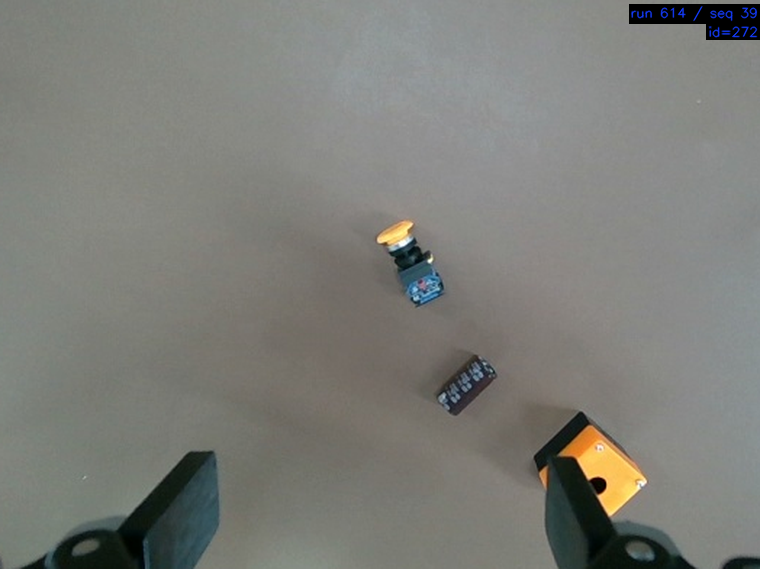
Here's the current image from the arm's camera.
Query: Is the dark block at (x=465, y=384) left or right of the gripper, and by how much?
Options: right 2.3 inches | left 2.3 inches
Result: right 2.3 inches
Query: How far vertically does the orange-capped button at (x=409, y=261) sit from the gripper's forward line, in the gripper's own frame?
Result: up 0.8 inches
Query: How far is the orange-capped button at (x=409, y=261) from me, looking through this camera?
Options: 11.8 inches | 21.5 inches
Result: 21.5 inches
